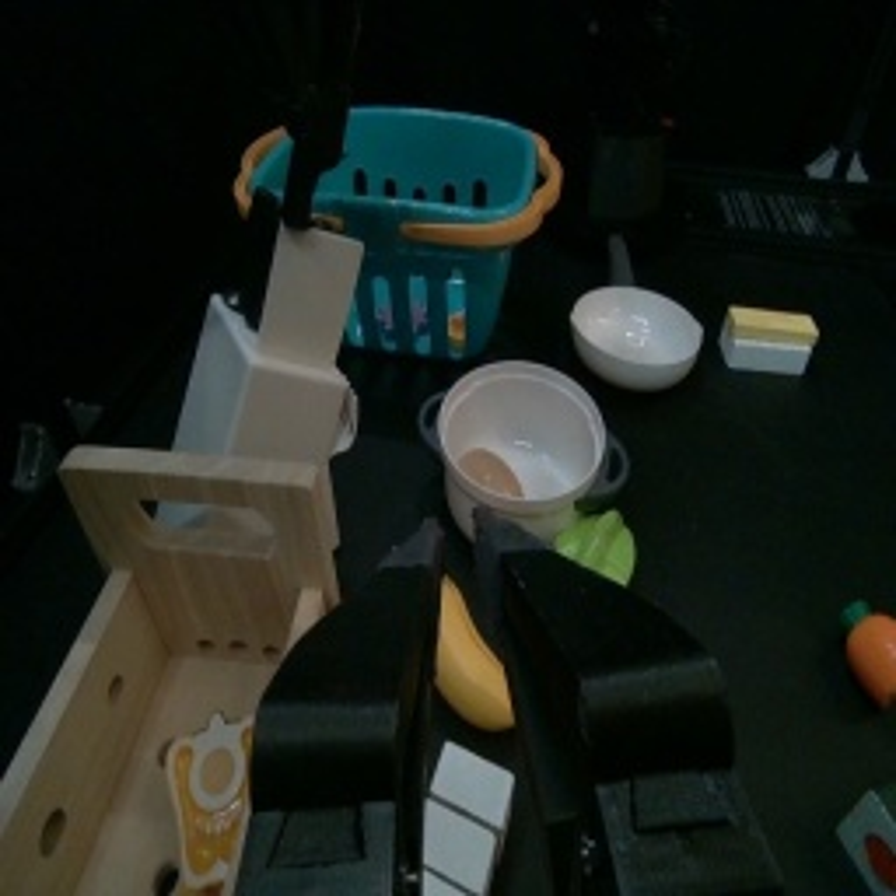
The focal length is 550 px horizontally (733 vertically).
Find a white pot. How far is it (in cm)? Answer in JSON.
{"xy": [519, 449], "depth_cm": 43.4}
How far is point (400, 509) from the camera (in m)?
0.411
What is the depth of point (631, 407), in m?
0.480
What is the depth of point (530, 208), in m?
0.419
